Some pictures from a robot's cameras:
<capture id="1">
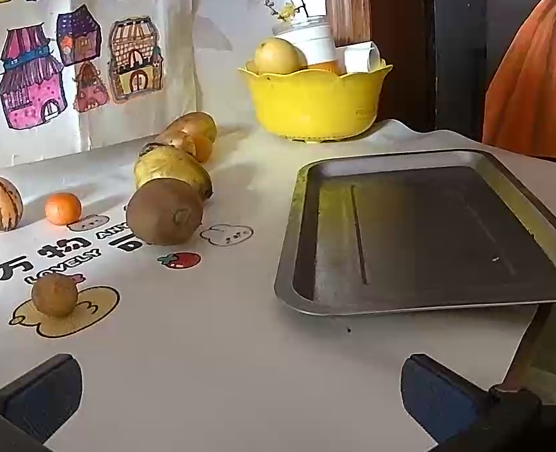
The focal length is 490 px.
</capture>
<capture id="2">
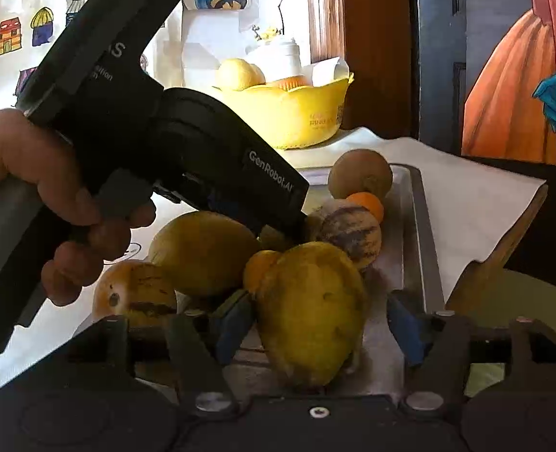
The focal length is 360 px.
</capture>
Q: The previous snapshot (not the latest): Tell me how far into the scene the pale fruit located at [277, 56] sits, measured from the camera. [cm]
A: ~56.8 cm
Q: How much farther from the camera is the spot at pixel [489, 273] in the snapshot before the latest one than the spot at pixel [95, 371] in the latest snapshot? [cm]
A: 23.6 cm
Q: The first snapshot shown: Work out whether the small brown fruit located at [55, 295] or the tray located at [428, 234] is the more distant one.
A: the tray
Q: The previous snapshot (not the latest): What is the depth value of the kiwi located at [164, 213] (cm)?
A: ~35.0 cm
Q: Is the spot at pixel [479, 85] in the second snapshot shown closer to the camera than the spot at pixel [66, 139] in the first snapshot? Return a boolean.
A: false
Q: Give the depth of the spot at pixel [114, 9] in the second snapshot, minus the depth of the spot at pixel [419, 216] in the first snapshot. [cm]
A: -28.8 cm
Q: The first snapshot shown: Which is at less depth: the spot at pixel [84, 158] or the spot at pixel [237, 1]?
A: the spot at pixel [84, 158]
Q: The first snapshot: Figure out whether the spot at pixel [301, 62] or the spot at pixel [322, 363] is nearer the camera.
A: the spot at pixel [322, 363]
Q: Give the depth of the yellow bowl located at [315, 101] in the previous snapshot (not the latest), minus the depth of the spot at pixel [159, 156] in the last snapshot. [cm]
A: 44.5 cm
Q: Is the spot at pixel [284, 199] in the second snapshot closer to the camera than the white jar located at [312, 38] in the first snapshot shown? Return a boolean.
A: true
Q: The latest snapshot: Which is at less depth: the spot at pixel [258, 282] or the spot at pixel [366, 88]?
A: the spot at pixel [258, 282]
